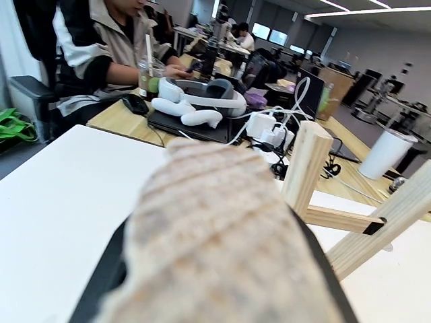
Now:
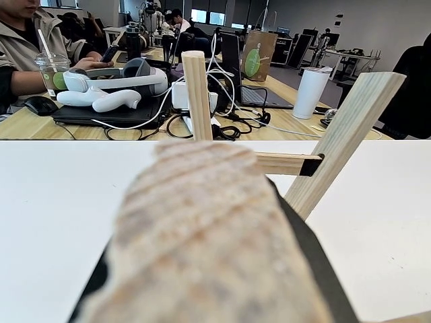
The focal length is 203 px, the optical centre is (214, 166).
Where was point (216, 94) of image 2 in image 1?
[292, 134]
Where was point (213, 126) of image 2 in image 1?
[285, 165]
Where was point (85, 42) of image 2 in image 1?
[169, 45]
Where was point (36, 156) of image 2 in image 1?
[135, 157]
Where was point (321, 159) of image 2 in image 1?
moved
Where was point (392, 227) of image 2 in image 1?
out of view
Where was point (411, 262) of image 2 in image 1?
out of view
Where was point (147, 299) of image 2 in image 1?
on the gripper
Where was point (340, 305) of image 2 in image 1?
on the gripper
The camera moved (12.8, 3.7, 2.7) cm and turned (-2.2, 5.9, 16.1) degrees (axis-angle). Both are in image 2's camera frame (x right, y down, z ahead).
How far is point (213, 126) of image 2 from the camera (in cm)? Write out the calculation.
Match in image 1: (285, 165)
Lens distortion: small
With the camera's turn undone = (285, 165) rotated by (2.2, -5.9, -16.1) degrees = (259, 141)
Shift in x = 259 − 213 = 46 px
Pixels from centre = 259 − 214 = 45 px
Depth = (focal length × move right − pixels from centre × move ahead) / shift = (203 × 12.8 − 45 × 2.7) / 46 = (2598.4 − 121.5) / 46 = 2476.9 / 46 = 53.8 cm
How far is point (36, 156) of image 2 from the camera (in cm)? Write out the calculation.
Match in image 1: (135, 157)
Lens distortion: small
With the camera's turn undone = (135, 157) rotated by (2.2, -5.9, -16.1) degrees = (110, 175)
Shift in x = 110 − 36 = 74 px
Pixels from centre = 110 − 214 = -104 px
Depth = (focal length × move right − pixels from centre × move ahead) / shift = (203 × 12.8 − (-104) × 2.7) / 74 = (2598.4 − (-280.8)) / 74 = 2879.2 / 74 = 38.9 cm
